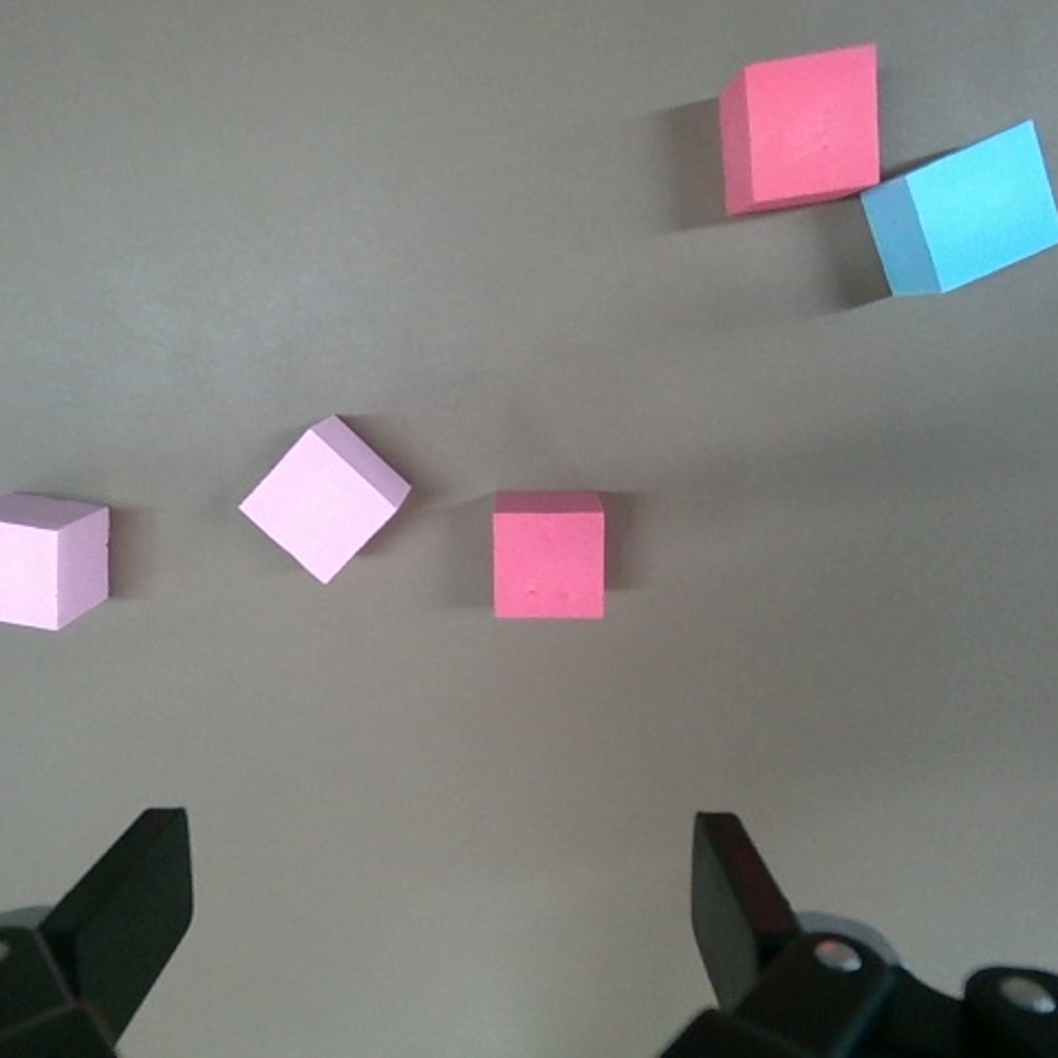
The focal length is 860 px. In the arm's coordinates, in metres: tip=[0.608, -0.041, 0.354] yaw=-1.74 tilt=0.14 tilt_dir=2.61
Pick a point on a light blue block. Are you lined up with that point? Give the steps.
Light blue block: pixel (964, 208)
Going straight down, the gripper lands at: (502, 532)
Error right in the image ≈ 0.223 m
Error up in the image ≈ 0.159 m
Image right, in the arm's axes = (cos(yaw), sin(yaw)) = (cos(-1.74), sin(-1.74)) = (-0.168, -0.986)
Image up, in the arm's axes = (-sin(yaw), cos(yaw)) = (0.986, -0.168)
Move = error right × image right + error up × image up = 0.223 × (-0.168, -0.986) + 0.159 × (0.986, -0.168) = (0.119, -0.247) m
Goal = tip + move = (0.608, -0.041) + (0.119, -0.247) = (0.727, -0.288) m
Distance to move = √(0.119² + (-0.247)²) = 0.274 m
Lined up (within 0.02 m)? 0.274 ≥ 0.02, so no
